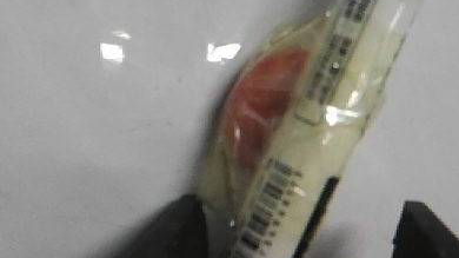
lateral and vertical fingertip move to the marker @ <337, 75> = 0.3 inches right / 1.4 inches up.
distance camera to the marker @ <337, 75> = 3.9 inches.
